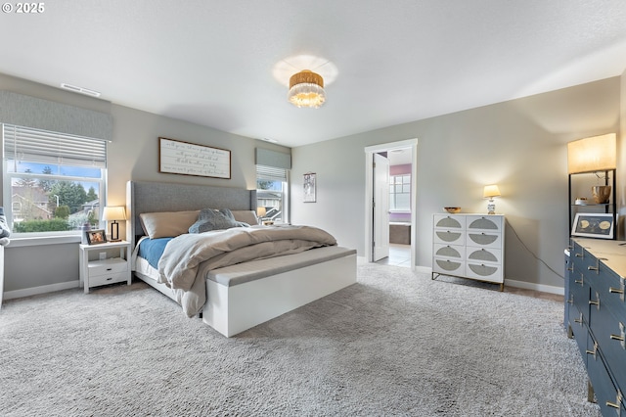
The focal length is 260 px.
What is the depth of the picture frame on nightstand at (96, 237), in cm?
326.2
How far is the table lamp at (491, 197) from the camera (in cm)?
341.4
